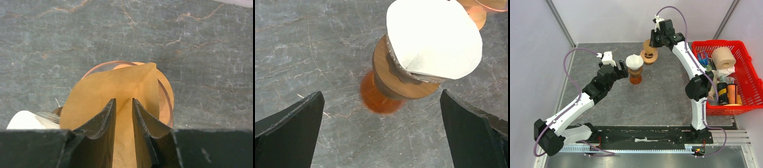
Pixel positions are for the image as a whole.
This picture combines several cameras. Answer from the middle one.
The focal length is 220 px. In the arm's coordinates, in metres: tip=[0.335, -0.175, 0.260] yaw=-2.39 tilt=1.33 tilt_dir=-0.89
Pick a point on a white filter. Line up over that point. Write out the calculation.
White filter: pixel (435, 39)
Spot straight below the gripper: (344, 141)
Error right in the picture ≈ 0.061 m
Error up in the picture ≈ 0.072 m
Picture right, in the arm's axes = (cos(yaw), sin(yaw)) = (cos(-2.39), sin(-2.39)) = (-0.731, -0.683)
Picture up, in the arm's axes = (-sin(yaw), cos(yaw)) = (0.683, -0.731)
Move = error right · picture right + error up · picture up = 0.061 · (-0.731, -0.683) + 0.072 · (0.683, -0.731) = (0.005, -0.094) m
Target = tip + move = (0.335, -0.175) + (0.005, -0.094) = (0.340, -0.269) m
Distance to move = √(0.005² + (-0.094)²) = 0.094 m
Lined up to begin with (within 0.02 m)? 0.094 ≥ 0.02, so no
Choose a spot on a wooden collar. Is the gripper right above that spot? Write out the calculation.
Wooden collar: pixel (394, 79)
Spot straight below the gripper: (344, 141)
Error right in the picture ≈ 0.043 m
Error up in the picture ≈ 0.058 m
Picture right, in the arm's axes = (cos(yaw), sin(yaw)) = (cos(-2.39), sin(-2.39)) = (-0.731, -0.683)
Picture up, in the arm's axes = (-sin(yaw), cos(yaw)) = (0.683, -0.731)
Move = error right · picture right + error up · picture up = 0.043 · (-0.731, -0.683) + 0.058 · (0.683, -0.731) = (0.008, -0.072) m
Target = tip + move = (0.335, -0.175) + (0.008, -0.072) = (0.343, -0.247) m
Distance to move = √(0.008² + (-0.072)²) = 0.072 m
Lined up (within 0.02 m)? 0.072 ≥ 0.02, so no
